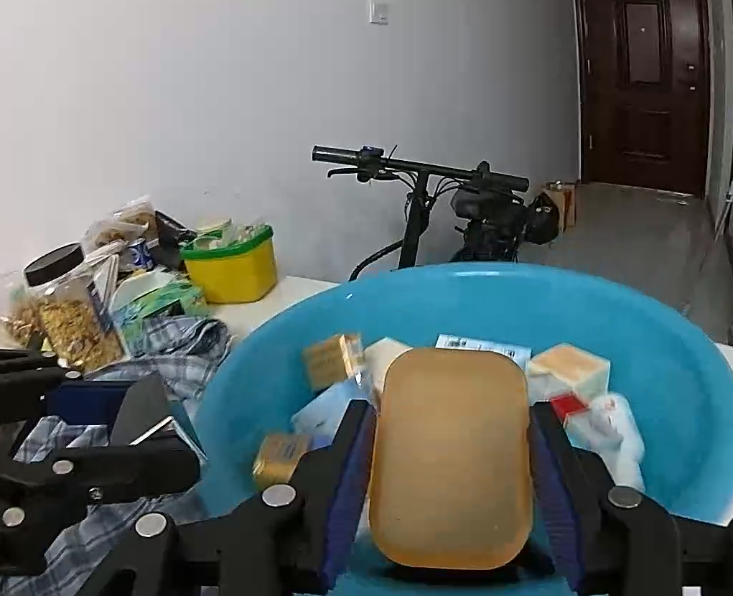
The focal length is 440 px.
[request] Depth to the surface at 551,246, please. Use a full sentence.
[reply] In camera coordinates, the surface at 551,246 has a depth of 260.5 cm.
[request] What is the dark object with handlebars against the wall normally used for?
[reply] It is normally used for riding from place to place.
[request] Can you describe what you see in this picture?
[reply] My gripper is holding a tan, rounded oblong block over a blue basin of small items, with checked cloth, food containers, a handlebar and a brown door around it.
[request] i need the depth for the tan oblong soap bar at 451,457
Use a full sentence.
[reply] As far as I can tell, the tan oblong soap bar at 451,457 is 10.2 cm from the camera.
